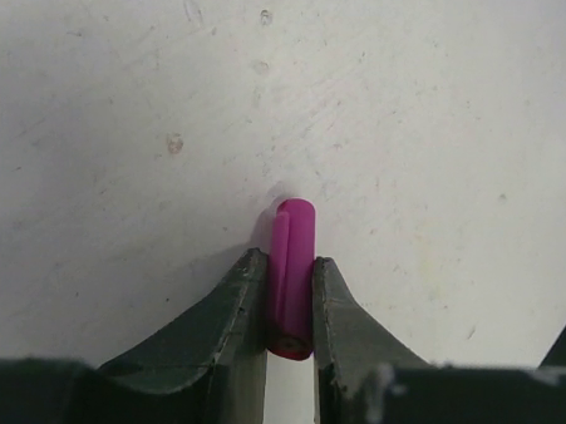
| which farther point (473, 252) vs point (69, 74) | point (473, 252) |
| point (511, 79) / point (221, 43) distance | 13.1 centimeters |
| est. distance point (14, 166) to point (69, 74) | 2.3 centimeters |
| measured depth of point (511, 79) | 21.3 centimeters |
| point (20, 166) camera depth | 11.7 centimeters |
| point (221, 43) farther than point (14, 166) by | 2.3 centimeters |
